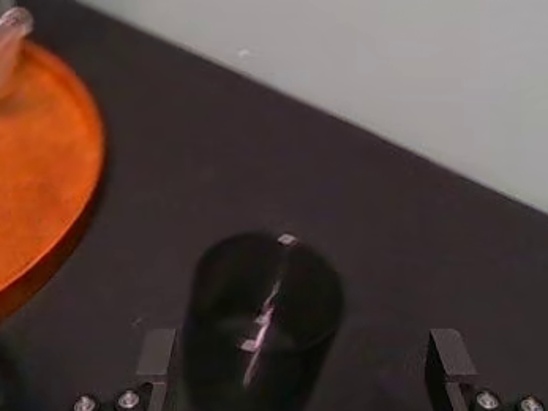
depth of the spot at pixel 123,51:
50.8 cm
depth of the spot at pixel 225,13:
50.9 cm
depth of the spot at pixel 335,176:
42.9 cm
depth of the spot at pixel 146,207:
36.8 cm
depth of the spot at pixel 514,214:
43.6 cm
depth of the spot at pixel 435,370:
17.3 cm
